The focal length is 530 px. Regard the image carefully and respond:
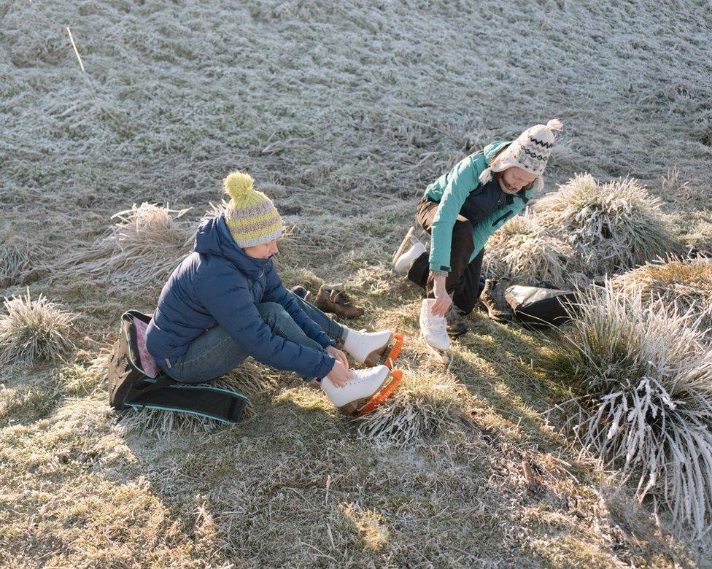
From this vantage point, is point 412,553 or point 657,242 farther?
point 657,242

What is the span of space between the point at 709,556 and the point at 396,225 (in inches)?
141

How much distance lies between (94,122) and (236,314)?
523 cm

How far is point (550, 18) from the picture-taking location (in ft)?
36.1

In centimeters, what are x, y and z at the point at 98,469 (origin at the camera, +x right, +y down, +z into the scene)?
(-126, 91, 262)

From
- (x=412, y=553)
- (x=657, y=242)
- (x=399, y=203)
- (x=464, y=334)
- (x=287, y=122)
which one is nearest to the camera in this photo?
(x=412, y=553)

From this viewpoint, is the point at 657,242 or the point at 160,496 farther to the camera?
the point at 657,242

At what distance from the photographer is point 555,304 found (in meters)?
3.81

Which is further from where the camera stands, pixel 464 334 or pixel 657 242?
pixel 657 242

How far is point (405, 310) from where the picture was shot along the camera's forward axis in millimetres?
4004

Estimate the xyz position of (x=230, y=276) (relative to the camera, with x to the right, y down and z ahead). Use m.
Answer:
(-0.59, -0.04, 2.50)

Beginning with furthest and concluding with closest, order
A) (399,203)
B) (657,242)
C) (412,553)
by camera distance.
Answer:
(399,203) > (657,242) > (412,553)

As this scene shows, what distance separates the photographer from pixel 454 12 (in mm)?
10547

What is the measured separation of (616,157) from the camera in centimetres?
693

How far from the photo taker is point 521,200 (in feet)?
11.6

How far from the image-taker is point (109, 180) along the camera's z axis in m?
5.77

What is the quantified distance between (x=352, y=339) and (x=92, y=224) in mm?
3173

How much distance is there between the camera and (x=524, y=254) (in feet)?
14.7

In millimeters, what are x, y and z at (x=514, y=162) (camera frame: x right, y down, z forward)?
(918, -707, 3086)

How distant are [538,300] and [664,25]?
11.2 meters

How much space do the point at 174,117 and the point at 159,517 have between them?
18.6 ft

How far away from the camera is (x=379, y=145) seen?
6871mm

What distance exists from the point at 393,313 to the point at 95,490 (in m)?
2.23
